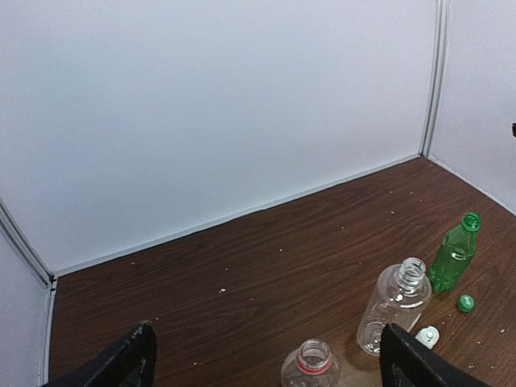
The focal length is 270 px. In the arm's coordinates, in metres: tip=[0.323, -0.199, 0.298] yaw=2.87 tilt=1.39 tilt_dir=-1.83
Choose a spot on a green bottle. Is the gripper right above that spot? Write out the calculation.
Green bottle: pixel (457, 250)
Where the gripper would land: below the picture
Error right in the picture: about 0.283 m
Error up in the picture: about 0.194 m
Picture right, in the arm's axes = (cos(yaw), sin(yaw)) = (cos(2.87), sin(2.87)) = (-0.963, 0.268)
Picture up, in the arm's axes = (-sin(yaw), cos(yaw)) = (-0.268, -0.963)
Move = error right * picture right + error up * picture up = 0.283 * (-0.963, 0.268) + 0.194 * (-0.268, -0.963) = (-0.325, -0.111) m
Target = tip + move = (0.323, -0.199) + (-0.325, -0.111) = (-0.002, -0.310) m
Distance to move = sqrt((-0.325)^2 + (-0.111)^2) = 0.343 m
Lined up (within 0.02 m)? 0.343 >= 0.02, so no
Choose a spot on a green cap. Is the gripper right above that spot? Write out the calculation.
Green cap: pixel (466, 302)
Where the gripper would land: below the picture
Error right in the picture: about 0.327 m
Error up in the picture: about 0.150 m
Picture right, in the arm's axes = (cos(yaw), sin(yaw)) = (cos(2.87), sin(2.87)) = (-0.963, 0.268)
Picture up, in the arm's axes = (-sin(yaw), cos(yaw)) = (-0.268, -0.963)
Move = error right * picture right + error up * picture up = 0.327 * (-0.963, 0.268) + 0.150 * (-0.268, -0.963) = (-0.355, -0.057) m
Target = tip + move = (0.323, -0.199) + (-0.355, -0.057) = (-0.032, -0.256) m
Distance to move = sqrt((-0.355)^2 + (-0.057)^2) = 0.360 m
Lined up (within 0.02 m)? 0.360 >= 0.02, so no
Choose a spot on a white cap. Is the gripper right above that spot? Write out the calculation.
White cap: pixel (429, 334)
Where the gripper would land: below the picture
Error right in the picture: about 0.224 m
Error up in the picture: about 0.105 m
Picture right, in the arm's axes = (cos(yaw), sin(yaw)) = (cos(2.87), sin(2.87)) = (-0.963, 0.268)
Picture up, in the arm's axes = (-sin(yaw), cos(yaw)) = (-0.268, -0.963)
Move = error right * picture right + error up * picture up = 0.224 * (-0.963, 0.268) + 0.105 * (-0.268, -0.963) = (-0.244, -0.041) m
Target = tip + move = (0.323, -0.199) + (-0.244, -0.041) = (0.079, -0.240) m
Distance to move = sqrt((-0.244)^2 + (-0.041)^2) = 0.247 m
Lined up (within 0.02 m)? 0.247 >= 0.02, so no
